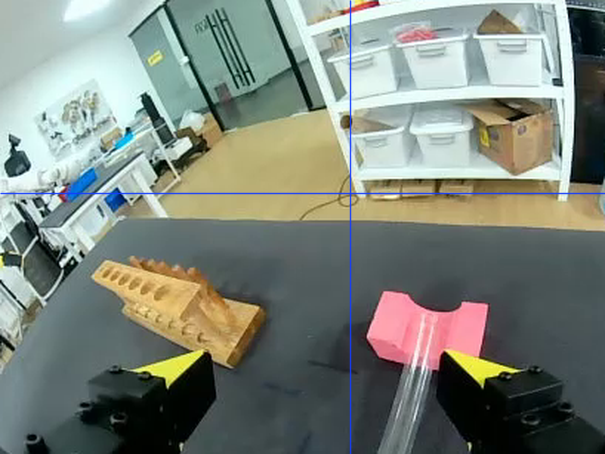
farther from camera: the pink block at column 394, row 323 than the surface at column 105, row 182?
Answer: no
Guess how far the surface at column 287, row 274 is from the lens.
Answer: Roughly 13.7 inches from the viewpoint.
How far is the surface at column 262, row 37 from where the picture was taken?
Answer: It's roughly 122.8 inches from the lens.
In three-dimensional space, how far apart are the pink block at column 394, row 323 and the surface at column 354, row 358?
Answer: Straight line: 2.2 inches.
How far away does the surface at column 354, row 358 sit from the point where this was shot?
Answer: About 9.4 inches from the camera.
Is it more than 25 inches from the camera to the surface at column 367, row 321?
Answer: no
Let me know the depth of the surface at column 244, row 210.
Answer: Estimated at 88.1 inches.
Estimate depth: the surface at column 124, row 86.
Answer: 153.1 inches.
